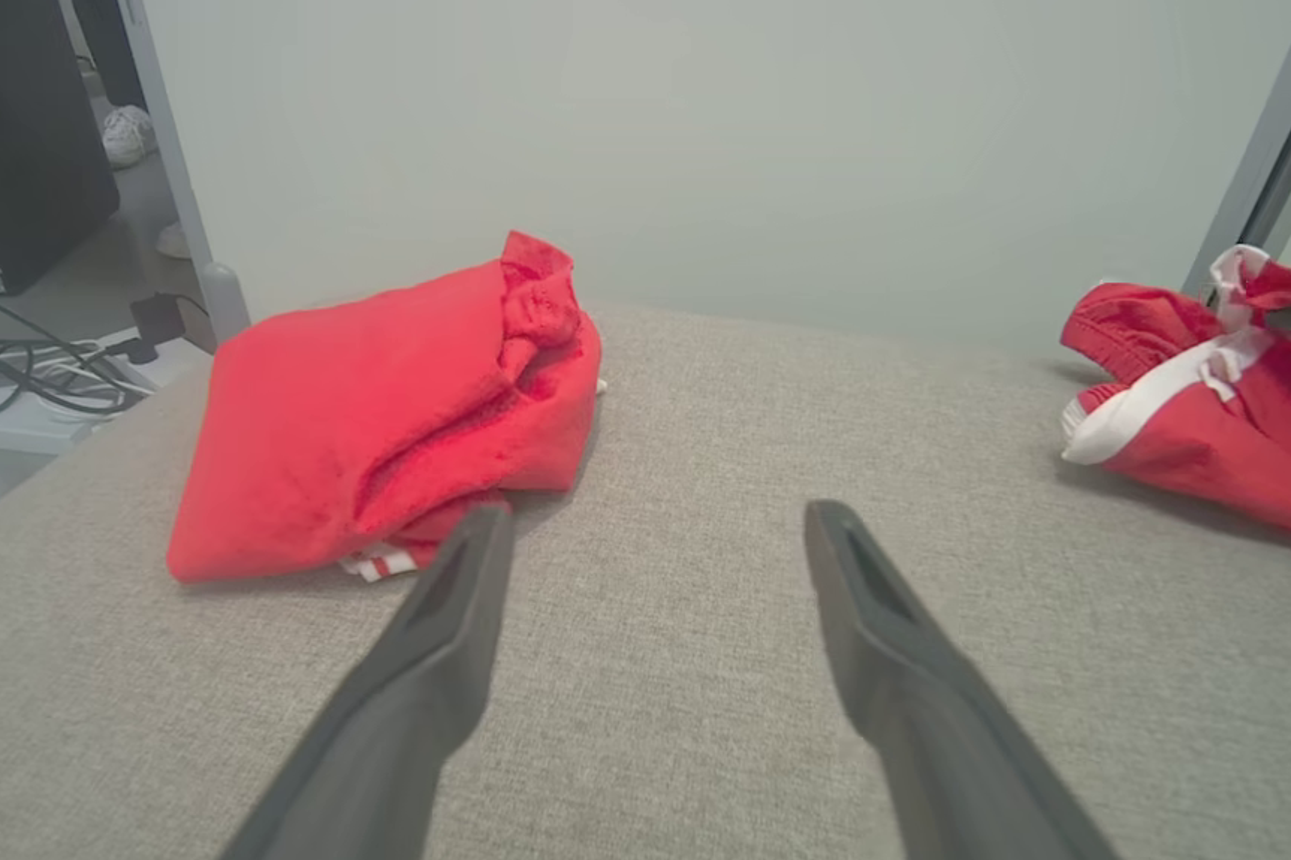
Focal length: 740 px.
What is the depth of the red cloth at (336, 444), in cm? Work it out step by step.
Real size ≈ 15.1 cm
Opposite edges: (183, 498), (599, 353)
Size in pixels = √((599 - 183)² + (498 - 353)²) = 441 px
Distance from the camera = focal length · real size / size in pixels = 740 · 15.1 / 441 = 25.3 cm
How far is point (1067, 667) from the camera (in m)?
0.221
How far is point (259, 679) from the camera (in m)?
0.211
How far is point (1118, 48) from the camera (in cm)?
56.0
